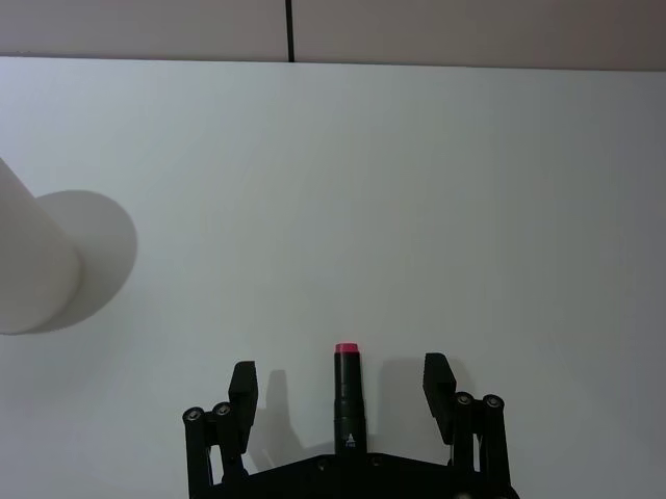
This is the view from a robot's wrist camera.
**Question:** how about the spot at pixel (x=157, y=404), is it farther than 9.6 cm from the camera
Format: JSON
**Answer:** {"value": true}

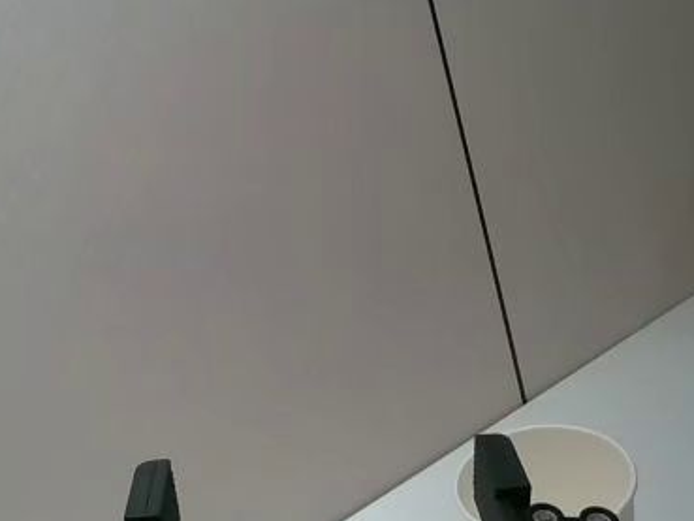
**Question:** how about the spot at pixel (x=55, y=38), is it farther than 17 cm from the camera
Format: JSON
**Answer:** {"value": true}

